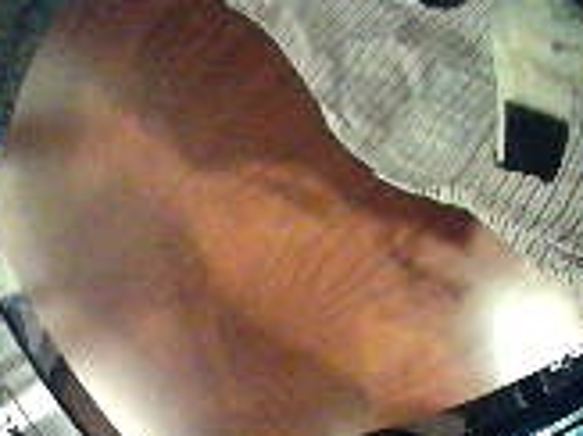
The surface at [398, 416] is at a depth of 16.8 centimetres.
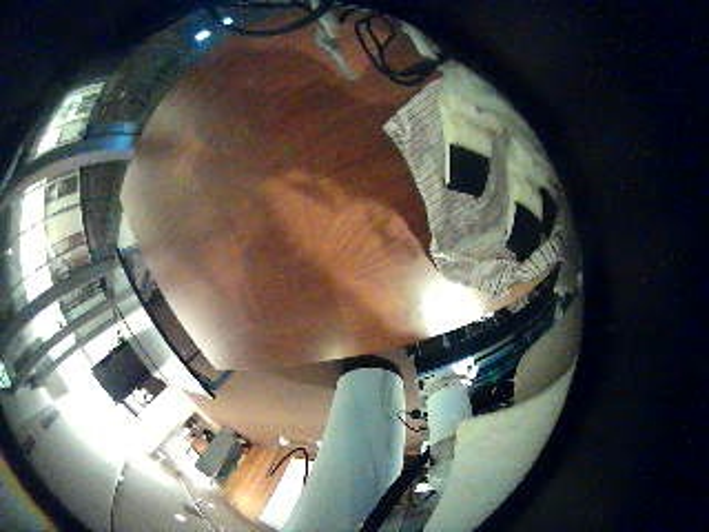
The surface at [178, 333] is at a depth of 215.2 centimetres.
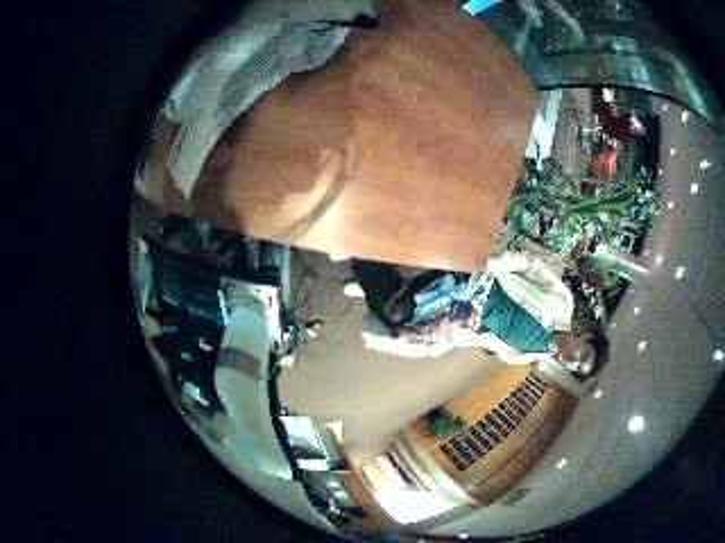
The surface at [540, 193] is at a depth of 65.8 centimetres.
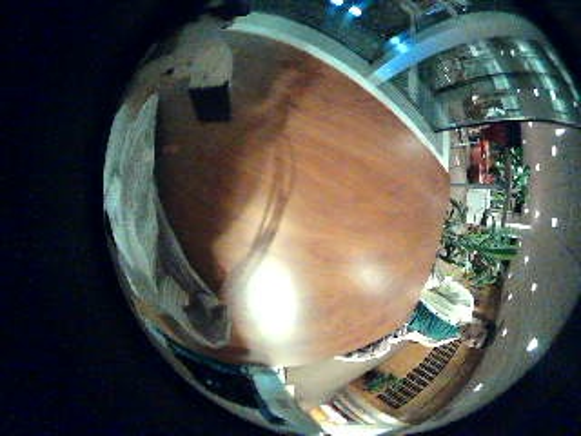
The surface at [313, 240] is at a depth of 17.3 centimetres.
